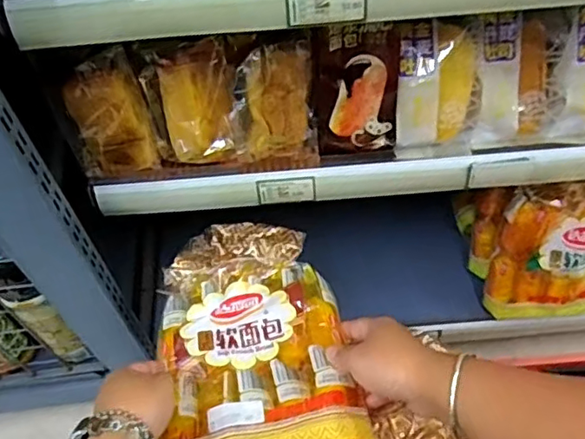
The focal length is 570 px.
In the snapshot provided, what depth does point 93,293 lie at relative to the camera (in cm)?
62.9

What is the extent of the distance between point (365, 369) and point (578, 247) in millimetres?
407

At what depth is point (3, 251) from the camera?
1.808 feet

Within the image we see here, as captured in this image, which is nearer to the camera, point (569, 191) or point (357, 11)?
point (357, 11)

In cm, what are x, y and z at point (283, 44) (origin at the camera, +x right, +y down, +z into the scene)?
(-0.9, -16.4, 53.2)

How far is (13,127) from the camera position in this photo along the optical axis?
17.51 inches

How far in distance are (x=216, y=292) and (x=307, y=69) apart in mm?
237

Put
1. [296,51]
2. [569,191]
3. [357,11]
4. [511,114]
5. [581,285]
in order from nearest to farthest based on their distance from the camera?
[357,11] < [296,51] < [511,114] < [569,191] < [581,285]

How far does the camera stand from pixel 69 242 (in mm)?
553

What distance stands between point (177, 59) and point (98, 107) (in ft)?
0.306

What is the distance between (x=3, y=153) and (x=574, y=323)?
77.5 cm

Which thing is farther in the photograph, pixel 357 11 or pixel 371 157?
pixel 371 157

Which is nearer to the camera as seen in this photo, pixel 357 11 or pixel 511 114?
pixel 357 11

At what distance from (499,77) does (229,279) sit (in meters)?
0.344

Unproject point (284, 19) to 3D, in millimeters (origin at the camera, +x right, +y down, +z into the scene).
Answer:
(-6, -157, 447)

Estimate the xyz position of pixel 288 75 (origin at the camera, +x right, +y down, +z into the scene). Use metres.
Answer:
(-0.004, -0.140, 0.548)

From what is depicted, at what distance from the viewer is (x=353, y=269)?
2.745ft

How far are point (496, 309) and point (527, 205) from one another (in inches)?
6.91

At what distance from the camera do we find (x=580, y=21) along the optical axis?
1.796ft

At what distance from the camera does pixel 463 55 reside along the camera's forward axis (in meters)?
0.561

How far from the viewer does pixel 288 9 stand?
1.452ft

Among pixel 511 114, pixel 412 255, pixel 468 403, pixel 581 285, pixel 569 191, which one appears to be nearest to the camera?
pixel 468 403

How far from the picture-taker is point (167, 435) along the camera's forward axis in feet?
1.593
